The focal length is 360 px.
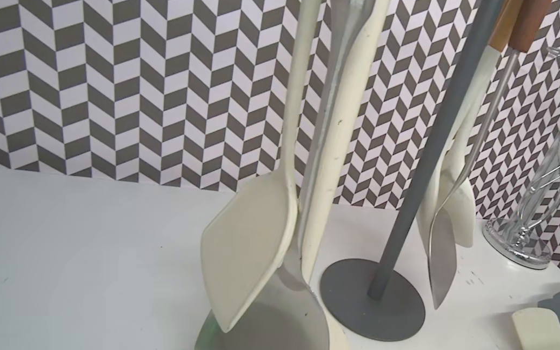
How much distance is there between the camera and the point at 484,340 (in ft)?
1.304

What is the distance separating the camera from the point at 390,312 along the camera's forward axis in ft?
1.346

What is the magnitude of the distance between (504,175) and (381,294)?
18.07 inches

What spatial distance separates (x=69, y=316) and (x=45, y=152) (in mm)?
240

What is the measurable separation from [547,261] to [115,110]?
28.19 inches

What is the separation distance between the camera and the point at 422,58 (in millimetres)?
555

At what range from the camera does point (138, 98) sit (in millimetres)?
516

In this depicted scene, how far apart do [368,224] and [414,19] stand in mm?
302

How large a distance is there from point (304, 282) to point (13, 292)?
258 mm

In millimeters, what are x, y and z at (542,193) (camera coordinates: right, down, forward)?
(591, 31, 710)

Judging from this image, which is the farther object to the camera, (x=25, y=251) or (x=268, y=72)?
(x=268, y=72)

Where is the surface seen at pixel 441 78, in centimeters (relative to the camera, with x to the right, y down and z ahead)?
(26.8, -14.9, 57.5)

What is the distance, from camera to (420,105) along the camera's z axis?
0.589 m

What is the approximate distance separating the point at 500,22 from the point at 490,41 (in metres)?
0.015

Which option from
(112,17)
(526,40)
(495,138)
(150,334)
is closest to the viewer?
(526,40)

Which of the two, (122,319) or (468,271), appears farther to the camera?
(468,271)

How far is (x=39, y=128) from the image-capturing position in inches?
20.33

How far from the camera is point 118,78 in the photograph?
0.504m

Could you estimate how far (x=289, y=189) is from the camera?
240 millimetres

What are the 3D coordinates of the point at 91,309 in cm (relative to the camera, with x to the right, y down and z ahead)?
(-16.0, 11.5, 36.2)

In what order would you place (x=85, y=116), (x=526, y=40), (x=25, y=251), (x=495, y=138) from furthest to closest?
(x=495, y=138)
(x=85, y=116)
(x=25, y=251)
(x=526, y=40)

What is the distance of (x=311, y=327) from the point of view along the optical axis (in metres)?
0.265

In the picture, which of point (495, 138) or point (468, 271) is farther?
point (495, 138)
